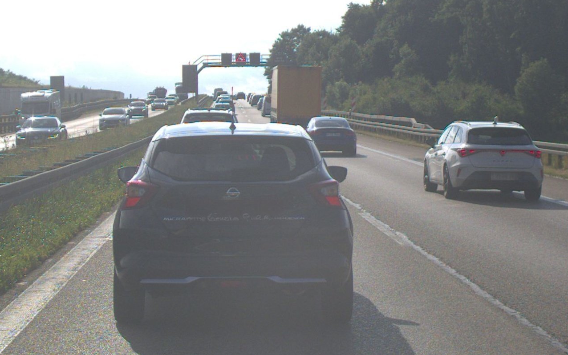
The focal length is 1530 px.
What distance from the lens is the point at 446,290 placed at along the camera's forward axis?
13430 millimetres

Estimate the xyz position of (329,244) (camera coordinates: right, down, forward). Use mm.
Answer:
(313, 462, 10553)

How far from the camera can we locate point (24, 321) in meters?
11.2

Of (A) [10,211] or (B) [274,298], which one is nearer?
(B) [274,298]

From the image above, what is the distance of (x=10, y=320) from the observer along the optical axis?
37.1 feet

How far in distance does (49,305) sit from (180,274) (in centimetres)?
219

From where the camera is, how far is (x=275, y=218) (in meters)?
10.5

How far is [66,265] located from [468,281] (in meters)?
4.03

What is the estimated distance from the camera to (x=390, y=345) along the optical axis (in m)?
10.4

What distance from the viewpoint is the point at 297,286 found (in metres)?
10.5

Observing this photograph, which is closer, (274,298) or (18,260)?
(274,298)

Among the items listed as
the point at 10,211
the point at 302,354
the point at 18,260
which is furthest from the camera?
the point at 10,211

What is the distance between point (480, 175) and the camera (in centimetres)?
2727

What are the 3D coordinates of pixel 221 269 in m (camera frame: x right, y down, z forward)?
(-0.43, 0.63, 10.46)

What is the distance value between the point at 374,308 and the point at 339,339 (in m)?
1.67

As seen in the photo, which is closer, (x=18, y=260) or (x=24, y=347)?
(x=24, y=347)

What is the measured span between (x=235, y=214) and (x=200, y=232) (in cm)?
33

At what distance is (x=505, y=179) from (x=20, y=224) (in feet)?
41.4

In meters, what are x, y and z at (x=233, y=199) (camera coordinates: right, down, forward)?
(-0.35, 0.15, 10.52)

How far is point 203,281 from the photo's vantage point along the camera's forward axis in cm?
1045

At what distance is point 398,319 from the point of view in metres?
11.5

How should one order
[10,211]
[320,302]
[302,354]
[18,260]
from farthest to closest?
[10,211] → [18,260] → [320,302] → [302,354]

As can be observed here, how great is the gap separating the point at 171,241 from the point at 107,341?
808 mm
